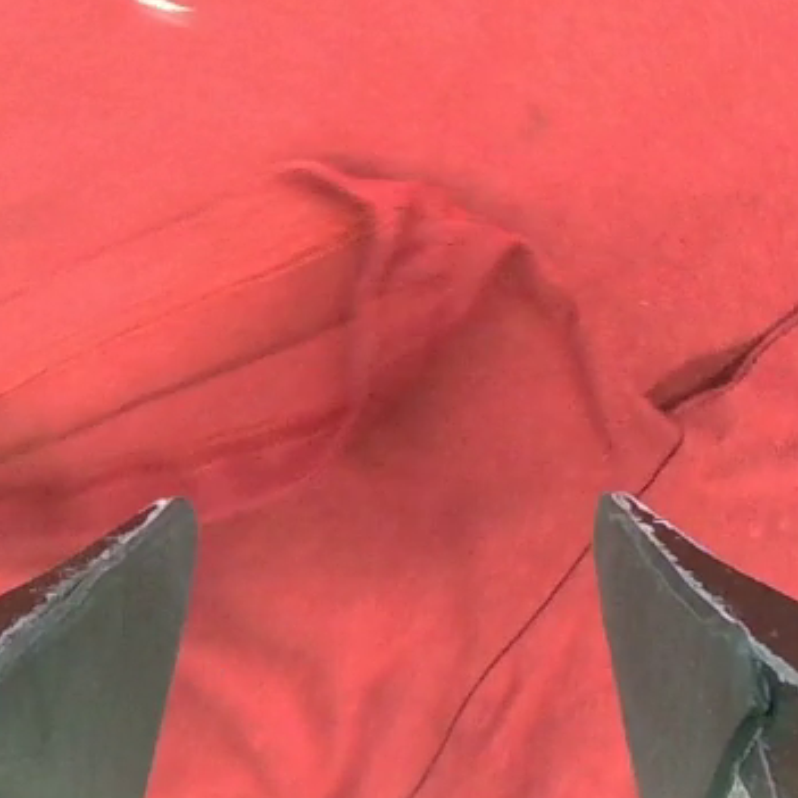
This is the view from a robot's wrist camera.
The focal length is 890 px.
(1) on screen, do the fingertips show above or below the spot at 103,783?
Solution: above
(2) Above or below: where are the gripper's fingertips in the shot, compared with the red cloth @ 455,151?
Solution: below
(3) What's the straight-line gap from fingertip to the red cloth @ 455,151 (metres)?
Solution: 0.096
